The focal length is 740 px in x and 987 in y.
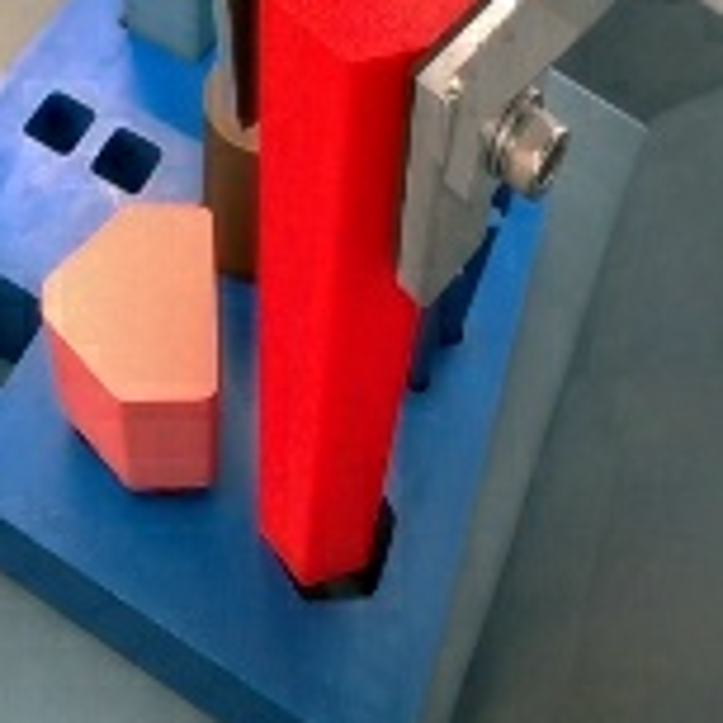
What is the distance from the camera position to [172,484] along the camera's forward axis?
22.7cm

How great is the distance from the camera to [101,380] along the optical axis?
19.4 cm

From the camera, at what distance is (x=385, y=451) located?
199 millimetres

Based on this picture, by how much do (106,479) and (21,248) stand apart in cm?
8.1

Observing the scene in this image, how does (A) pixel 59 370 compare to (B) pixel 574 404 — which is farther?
(B) pixel 574 404

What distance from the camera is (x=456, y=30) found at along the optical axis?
0.122 m

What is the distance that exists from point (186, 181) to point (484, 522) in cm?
16.1

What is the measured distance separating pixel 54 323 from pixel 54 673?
10.9 cm

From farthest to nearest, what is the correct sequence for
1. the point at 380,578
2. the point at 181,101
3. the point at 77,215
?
the point at 181,101 → the point at 77,215 → the point at 380,578

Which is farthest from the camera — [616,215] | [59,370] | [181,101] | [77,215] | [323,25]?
[616,215]

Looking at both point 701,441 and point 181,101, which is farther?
point 181,101

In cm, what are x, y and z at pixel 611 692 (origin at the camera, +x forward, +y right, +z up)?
(24.1, 7.8, -7.8)

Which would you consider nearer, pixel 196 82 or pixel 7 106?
pixel 7 106

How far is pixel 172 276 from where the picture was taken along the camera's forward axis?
212 mm

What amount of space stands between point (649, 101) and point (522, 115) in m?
0.361

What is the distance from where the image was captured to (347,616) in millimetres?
233

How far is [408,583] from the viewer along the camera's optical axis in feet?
0.792

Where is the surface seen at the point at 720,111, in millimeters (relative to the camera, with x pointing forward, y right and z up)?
(396, 190, 100)

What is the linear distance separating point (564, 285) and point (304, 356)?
24.0 cm

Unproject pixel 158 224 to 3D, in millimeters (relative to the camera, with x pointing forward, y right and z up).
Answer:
(219, -62, 31)

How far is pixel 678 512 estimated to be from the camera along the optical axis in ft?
0.875

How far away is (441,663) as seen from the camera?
0.930 ft

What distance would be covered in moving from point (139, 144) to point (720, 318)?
246 mm
